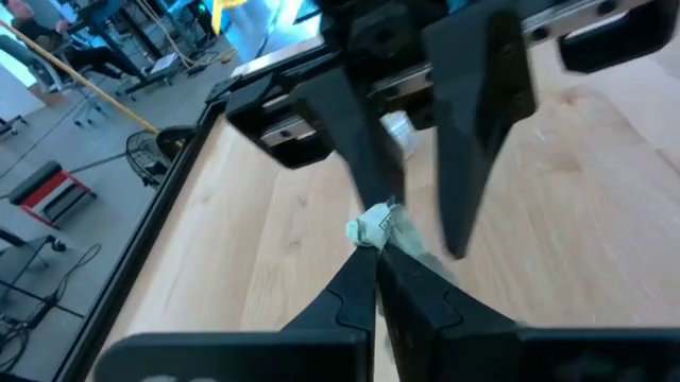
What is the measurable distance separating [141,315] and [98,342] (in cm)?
4.4

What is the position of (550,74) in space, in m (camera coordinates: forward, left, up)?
(0.335, -0.205, 0.118)

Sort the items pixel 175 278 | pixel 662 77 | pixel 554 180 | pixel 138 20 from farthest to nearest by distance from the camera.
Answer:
1. pixel 138 20
2. pixel 175 278
3. pixel 662 77
4. pixel 554 180

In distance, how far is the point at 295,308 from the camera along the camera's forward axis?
27.3 centimetres

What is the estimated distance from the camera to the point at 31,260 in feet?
7.276

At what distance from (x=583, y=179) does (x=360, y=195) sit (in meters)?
0.209

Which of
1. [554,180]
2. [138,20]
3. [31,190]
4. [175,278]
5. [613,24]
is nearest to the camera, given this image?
[613,24]

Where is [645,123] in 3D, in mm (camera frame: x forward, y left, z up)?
(259, -231, 54)

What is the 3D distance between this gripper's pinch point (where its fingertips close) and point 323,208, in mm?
229

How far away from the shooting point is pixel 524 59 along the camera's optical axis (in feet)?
0.400

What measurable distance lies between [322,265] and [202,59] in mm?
4321

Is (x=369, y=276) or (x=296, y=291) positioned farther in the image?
(x=296, y=291)

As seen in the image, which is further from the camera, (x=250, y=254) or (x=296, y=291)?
(x=250, y=254)

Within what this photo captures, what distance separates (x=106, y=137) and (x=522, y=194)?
13.863ft

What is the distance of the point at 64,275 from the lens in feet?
6.927

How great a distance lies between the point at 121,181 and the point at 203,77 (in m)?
1.467

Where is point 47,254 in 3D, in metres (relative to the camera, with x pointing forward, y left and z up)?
(2.381, 2.068, -0.417)

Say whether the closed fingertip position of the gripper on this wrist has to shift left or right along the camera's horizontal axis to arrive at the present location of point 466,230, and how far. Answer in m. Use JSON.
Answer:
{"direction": "right", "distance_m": 0.028}

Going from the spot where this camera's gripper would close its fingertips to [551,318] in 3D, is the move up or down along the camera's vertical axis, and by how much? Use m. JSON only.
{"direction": "down", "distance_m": 0.053}

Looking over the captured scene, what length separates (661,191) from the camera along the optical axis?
0.727 ft

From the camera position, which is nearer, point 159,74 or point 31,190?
point 31,190

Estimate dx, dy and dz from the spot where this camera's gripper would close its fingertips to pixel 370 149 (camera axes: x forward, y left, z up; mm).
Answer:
(21, 0, 36)

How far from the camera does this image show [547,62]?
1.146ft

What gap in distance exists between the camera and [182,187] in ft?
1.551

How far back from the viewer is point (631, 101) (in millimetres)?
277

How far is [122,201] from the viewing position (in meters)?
2.475

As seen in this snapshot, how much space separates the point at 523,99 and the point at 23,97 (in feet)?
21.171
